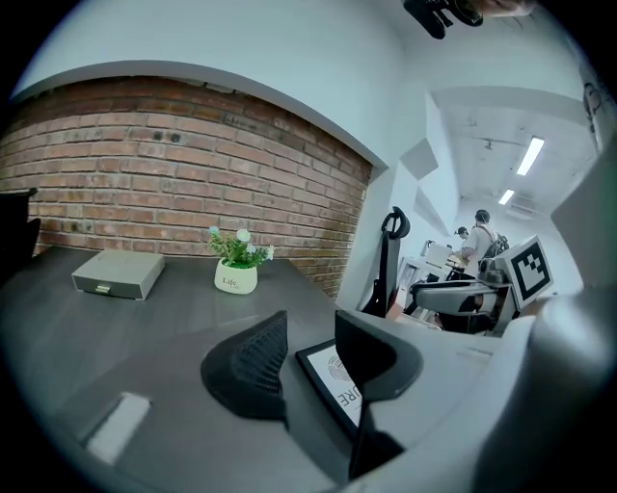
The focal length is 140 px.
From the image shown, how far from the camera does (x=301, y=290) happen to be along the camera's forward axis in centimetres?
47.7

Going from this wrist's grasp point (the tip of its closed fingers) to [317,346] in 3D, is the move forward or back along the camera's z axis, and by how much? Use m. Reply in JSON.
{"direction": "forward", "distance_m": 0.150}

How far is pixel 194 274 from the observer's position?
384 mm

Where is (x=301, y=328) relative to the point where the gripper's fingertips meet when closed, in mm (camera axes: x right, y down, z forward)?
(-29, 148, 201)

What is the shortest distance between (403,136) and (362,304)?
116.3 centimetres

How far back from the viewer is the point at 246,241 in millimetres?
361

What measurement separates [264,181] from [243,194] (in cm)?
10.3

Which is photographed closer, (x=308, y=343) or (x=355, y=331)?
(x=355, y=331)

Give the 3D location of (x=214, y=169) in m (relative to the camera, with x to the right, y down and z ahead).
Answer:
(-0.351, -0.269, 0.446)

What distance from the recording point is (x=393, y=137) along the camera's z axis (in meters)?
0.75

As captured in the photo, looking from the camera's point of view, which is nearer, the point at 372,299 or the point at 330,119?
the point at 330,119

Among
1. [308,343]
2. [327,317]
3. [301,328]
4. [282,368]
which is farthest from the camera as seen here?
[327,317]

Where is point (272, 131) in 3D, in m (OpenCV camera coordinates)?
(-0.158, -0.465, 0.508)

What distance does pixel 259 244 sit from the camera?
2.087ft

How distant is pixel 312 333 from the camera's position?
30.3 cm

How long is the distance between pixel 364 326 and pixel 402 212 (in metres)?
0.71

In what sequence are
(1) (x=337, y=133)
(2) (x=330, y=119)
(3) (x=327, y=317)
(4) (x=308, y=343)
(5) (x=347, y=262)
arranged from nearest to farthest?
(4) (x=308, y=343), (3) (x=327, y=317), (2) (x=330, y=119), (1) (x=337, y=133), (5) (x=347, y=262)

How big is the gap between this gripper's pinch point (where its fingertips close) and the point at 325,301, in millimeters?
361

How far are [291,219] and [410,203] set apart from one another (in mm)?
924

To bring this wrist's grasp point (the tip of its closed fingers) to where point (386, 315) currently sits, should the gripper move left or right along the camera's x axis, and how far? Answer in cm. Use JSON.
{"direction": "right", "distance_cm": 37.2}

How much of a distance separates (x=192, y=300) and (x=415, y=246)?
256.9cm

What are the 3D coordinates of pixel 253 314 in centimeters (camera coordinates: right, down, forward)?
(-13.7, 17.2, 31.6)

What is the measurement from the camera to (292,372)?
0.20 m

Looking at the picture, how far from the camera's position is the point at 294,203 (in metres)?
0.67

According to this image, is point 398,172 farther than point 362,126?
Yes

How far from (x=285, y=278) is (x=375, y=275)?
0.64 meters

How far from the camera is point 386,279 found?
0.59m
